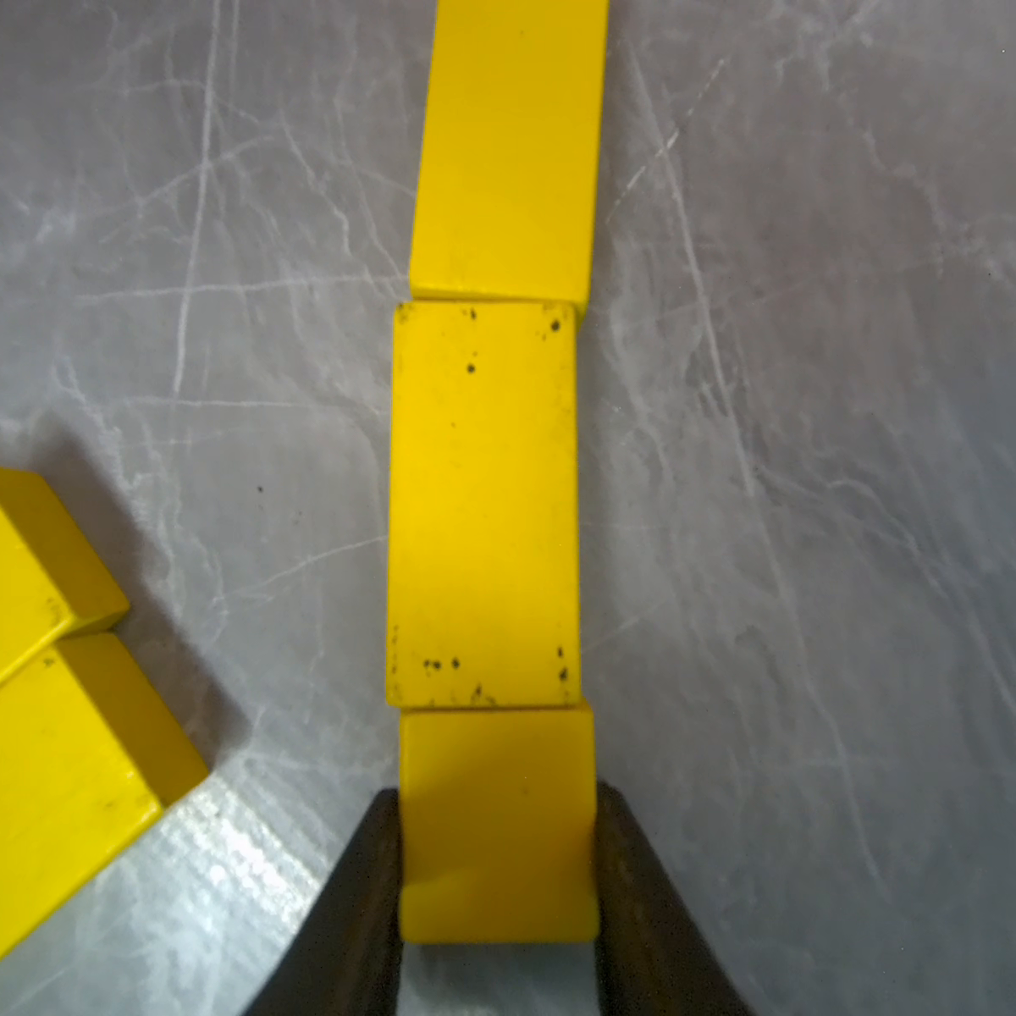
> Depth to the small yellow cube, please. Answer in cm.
around 8.8cm
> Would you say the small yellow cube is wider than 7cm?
nope
